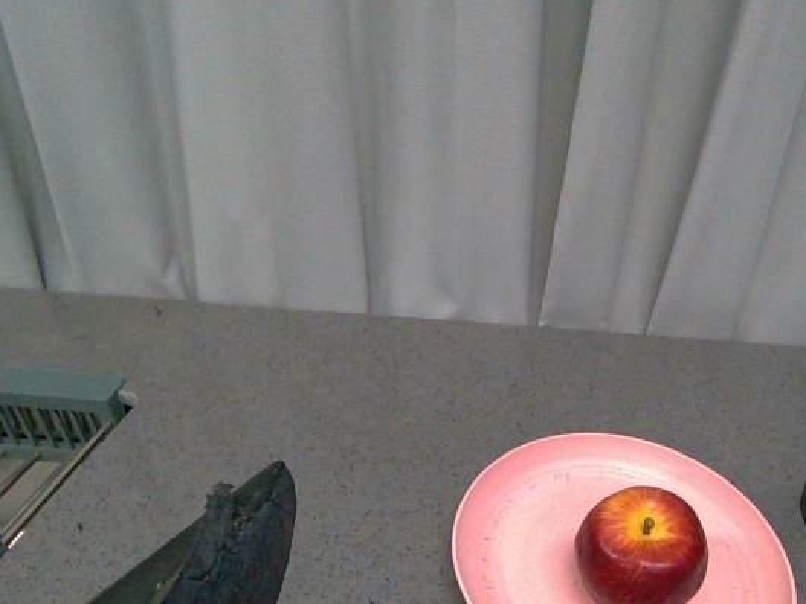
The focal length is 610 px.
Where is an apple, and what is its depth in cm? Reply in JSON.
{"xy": [641, 543], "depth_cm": 35.8}
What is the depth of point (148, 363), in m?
0.625
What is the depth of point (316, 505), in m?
0.467
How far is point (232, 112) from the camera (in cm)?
61.0
